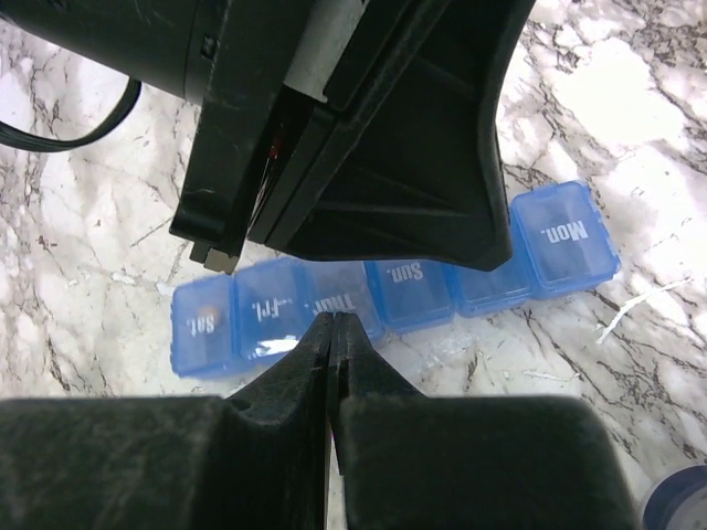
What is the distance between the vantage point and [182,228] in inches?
3.52

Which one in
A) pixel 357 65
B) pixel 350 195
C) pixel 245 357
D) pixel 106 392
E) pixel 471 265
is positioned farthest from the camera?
pixel 106 392

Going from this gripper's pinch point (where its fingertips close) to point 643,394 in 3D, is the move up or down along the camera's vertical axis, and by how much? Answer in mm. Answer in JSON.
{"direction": "down", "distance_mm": 28}

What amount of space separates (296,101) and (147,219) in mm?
174

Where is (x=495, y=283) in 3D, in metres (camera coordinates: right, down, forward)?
(0.050, 0.006, 0.155)

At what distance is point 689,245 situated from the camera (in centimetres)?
16.7

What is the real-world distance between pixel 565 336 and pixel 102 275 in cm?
21.7

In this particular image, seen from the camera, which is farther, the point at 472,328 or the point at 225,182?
the point at 472,328

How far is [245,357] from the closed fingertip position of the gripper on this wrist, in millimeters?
43

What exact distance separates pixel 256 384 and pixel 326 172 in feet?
0.146

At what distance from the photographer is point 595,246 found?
151 millimetres

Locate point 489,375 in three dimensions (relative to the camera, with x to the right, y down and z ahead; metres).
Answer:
(0.052, 0.042, 0.168)

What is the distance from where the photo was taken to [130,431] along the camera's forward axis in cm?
3.3

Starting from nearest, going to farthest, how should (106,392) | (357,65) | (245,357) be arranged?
1. (357,65)
2. (245,357)
3. (106,392)

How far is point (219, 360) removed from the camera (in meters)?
0.169

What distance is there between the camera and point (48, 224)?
9.33 inches

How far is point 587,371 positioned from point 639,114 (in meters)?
0.114

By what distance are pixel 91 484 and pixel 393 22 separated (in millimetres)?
64

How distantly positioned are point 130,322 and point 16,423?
0.193 metres

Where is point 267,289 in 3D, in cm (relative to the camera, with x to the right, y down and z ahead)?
(-3.5, 0.9, 17.3)

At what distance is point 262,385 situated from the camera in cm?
8.5

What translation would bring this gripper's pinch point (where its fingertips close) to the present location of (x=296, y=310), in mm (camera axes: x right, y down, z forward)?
(-16, -1, 19)

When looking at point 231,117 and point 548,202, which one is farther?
point 548,202

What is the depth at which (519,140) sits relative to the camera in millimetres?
194

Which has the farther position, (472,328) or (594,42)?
(594,42)

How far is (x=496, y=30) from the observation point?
6.7 centimetres

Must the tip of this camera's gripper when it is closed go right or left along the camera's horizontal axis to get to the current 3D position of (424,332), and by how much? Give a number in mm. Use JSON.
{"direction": "right", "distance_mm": 35}
